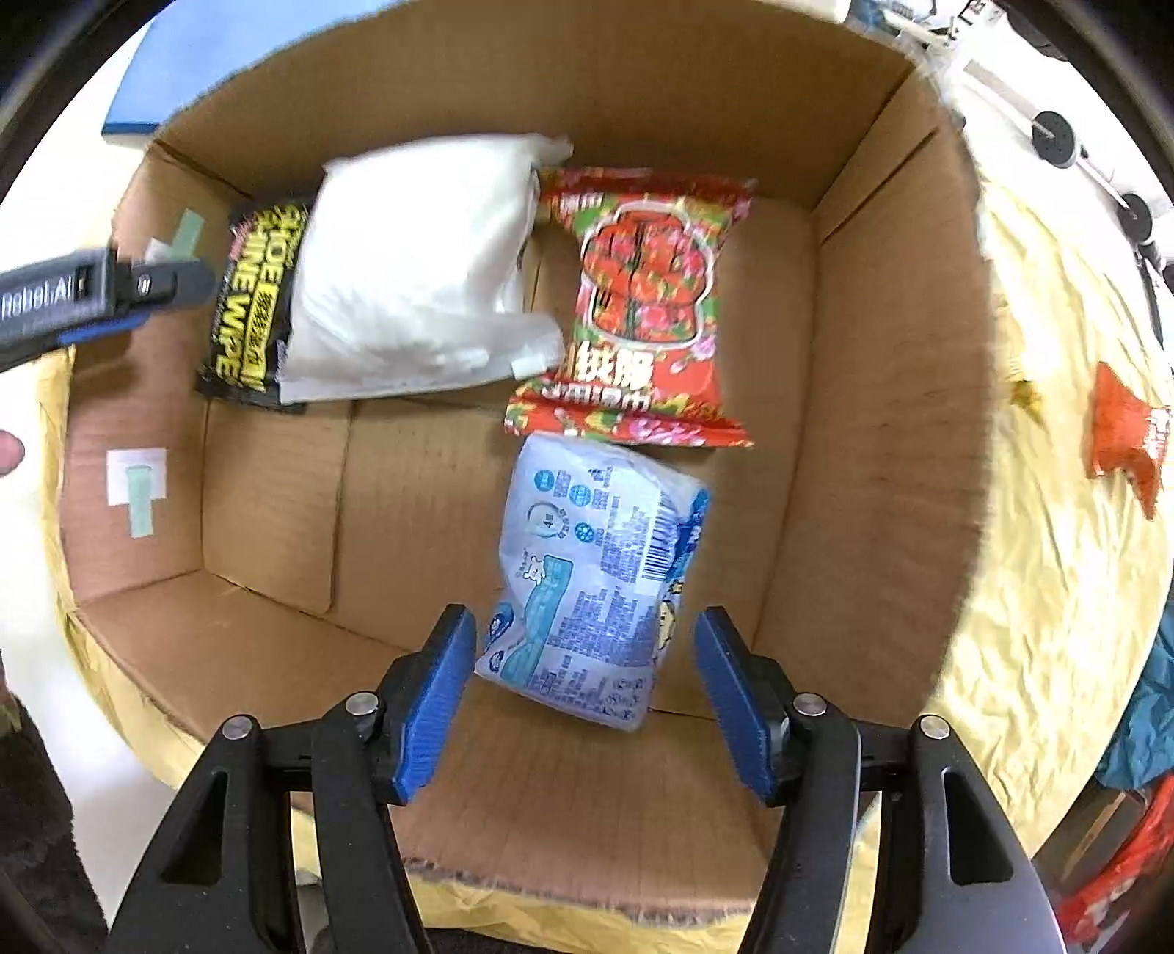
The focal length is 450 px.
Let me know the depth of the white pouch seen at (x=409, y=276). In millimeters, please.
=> Roughly 144 mm from the viewpoint.
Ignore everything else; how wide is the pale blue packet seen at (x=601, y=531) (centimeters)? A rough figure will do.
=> Something like 7 cm.
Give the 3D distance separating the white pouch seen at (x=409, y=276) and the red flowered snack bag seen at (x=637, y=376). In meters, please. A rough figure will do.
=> My estimate is 0.09 m.
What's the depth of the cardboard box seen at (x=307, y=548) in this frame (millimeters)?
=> It's roughly 209 mm from the lens.
